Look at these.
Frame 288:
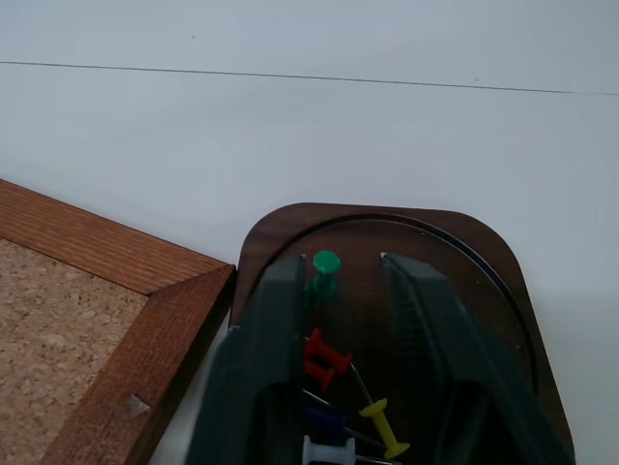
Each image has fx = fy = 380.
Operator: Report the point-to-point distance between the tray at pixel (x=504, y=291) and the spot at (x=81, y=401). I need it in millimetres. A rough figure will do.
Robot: about 146 millimeters
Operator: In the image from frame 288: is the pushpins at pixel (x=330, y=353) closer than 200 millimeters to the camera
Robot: yes
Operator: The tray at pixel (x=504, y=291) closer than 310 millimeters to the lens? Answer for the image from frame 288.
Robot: yes
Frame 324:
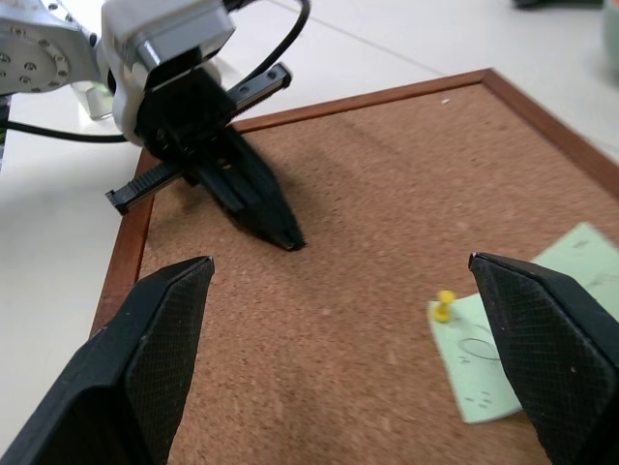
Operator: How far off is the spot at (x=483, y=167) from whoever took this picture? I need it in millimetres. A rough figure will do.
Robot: about 236 millimeters
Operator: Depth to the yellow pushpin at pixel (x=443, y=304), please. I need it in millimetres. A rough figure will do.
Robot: about 161 millimeters
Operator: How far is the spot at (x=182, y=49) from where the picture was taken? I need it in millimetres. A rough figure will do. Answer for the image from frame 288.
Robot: about 227 millimeters
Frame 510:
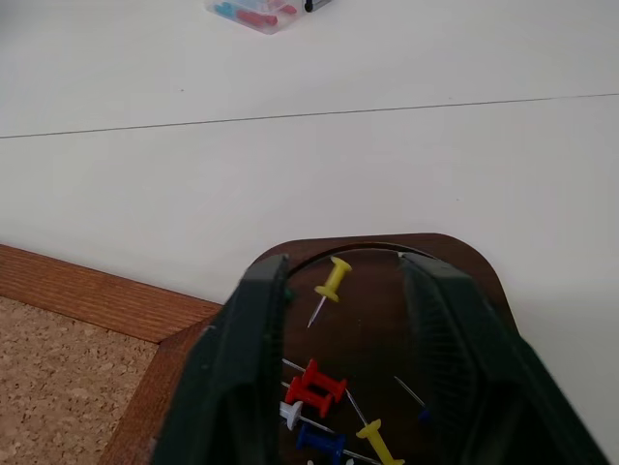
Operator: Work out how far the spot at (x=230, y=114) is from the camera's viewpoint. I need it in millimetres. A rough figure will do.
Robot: about 241 millimeters
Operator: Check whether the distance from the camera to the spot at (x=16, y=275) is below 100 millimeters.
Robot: no
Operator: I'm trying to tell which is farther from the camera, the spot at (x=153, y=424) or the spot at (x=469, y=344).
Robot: the spot at (x=153, y=424)
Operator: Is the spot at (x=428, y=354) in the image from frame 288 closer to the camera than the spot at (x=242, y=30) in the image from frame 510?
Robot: yes
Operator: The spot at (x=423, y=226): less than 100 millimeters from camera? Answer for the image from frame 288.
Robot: no
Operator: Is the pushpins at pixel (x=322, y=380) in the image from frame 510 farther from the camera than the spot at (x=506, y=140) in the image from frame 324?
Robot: no
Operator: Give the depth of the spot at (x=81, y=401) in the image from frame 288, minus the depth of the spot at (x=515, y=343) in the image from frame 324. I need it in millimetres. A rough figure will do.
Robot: 30 millimeters
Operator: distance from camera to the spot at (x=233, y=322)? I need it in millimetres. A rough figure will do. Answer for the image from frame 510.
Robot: about 67 millimeters
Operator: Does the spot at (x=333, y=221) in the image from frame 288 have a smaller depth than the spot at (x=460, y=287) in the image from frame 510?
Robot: no
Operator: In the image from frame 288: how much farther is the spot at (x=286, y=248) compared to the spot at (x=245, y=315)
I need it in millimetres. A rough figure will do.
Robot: about 72 millimeters
